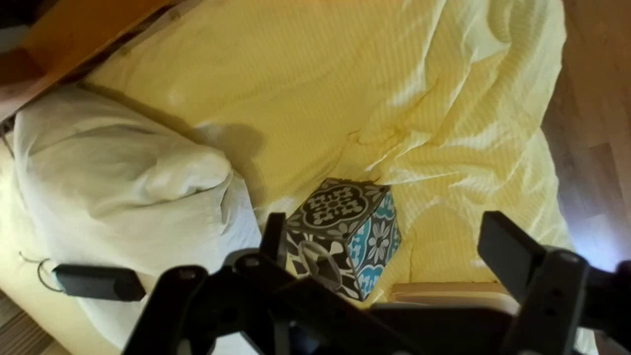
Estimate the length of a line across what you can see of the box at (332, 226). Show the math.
Physical size: about 15.7 cm
Opposite edges: (296, 210), (393, 253)
Size in the image = sqrt((393 - 296)^2 + (253 - 210)^2) = 106 px
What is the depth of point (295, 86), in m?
0.499
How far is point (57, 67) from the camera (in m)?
0.487
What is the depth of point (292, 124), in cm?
54.0
